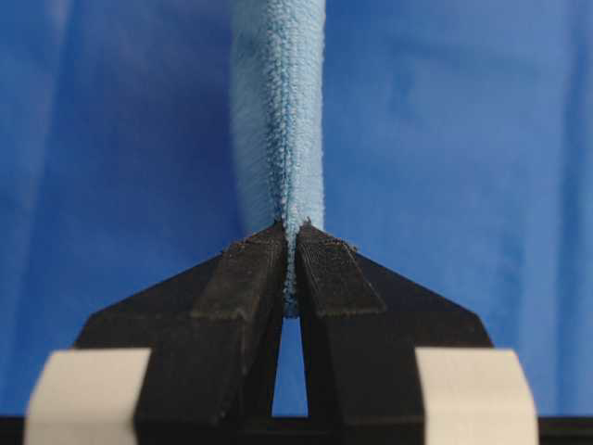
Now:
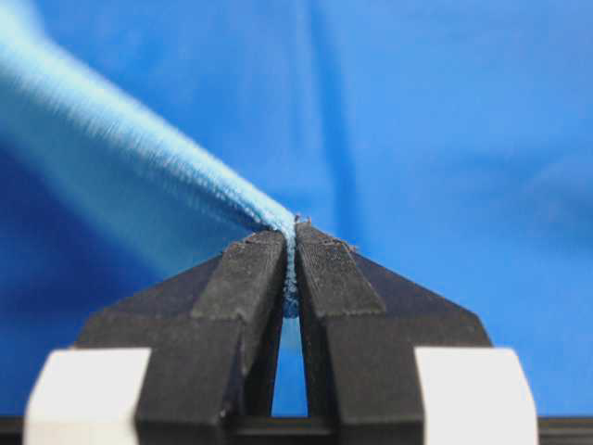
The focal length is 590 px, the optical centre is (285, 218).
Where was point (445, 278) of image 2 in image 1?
out of view
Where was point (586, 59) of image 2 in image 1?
out of view
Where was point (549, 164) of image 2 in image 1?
out of view
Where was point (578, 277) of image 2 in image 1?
out of view
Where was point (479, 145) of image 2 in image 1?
out of view
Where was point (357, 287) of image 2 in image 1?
on the gripper
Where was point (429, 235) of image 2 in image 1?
out of view
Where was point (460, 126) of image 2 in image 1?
out of view
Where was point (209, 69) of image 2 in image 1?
out of view
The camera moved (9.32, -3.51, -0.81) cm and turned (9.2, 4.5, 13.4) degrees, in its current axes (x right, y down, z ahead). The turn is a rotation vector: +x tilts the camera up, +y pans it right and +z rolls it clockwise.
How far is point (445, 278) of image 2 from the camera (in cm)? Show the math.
In image 1: out of view, so can't triangulate
Depth by eye ≈ 33.0 cm
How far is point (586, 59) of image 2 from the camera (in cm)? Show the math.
In image 1: out of view, so can't triangulate
Depth by eye ≈ 38.2 cm
